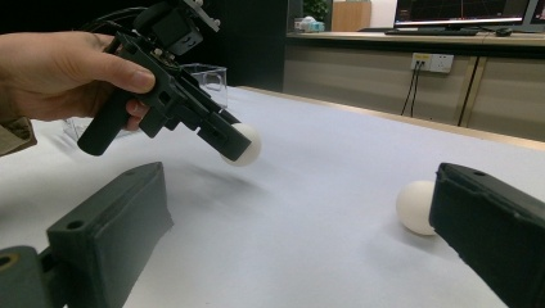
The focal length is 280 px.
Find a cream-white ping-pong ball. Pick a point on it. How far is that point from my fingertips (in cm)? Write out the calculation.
Where the fingertips would meet: at (294, 169), depth ≈ 11.2 cm
Cream-white ping-pong ball: at (413, 202), depth ≈ 19.9 cm
Ahead = object depth - fingertip depth = 19.9 - 11.2 = 8.7 cm
Right of the fingertips ≈ 9.2 cm
Down from the fingertips ≈ 2.8 cm
Total distance = √(ahead² + right² + down²) = √(8.7² + 9.2² + 2.8²) = 13.0 cm
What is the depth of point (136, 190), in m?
0.072
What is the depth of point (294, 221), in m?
0.227
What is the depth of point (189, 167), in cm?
31.5
